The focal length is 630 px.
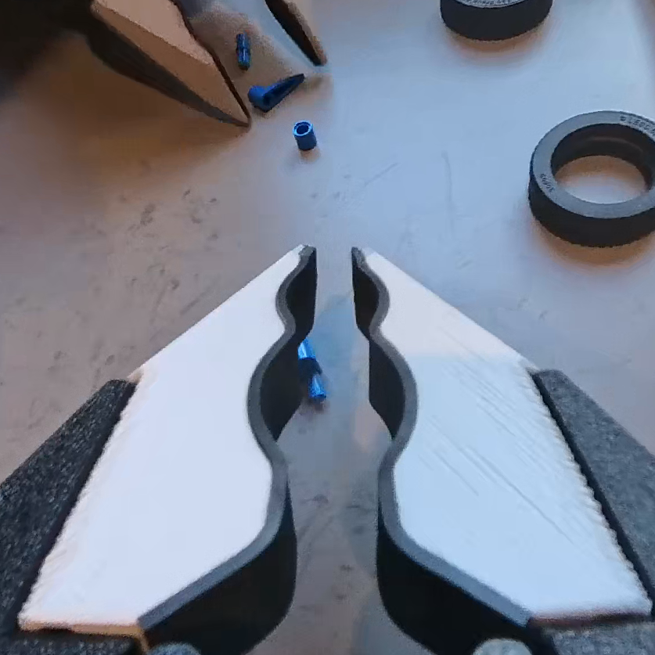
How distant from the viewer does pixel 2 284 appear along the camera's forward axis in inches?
9.20

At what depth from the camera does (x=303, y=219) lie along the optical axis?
217 mm

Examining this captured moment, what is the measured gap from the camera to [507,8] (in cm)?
22.4

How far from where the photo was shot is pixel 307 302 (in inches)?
5.03

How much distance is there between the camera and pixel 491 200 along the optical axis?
0.669ft

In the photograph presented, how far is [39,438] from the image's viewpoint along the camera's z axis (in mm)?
200

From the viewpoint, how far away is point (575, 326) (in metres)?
0.178

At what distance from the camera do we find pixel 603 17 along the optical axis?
0.229m
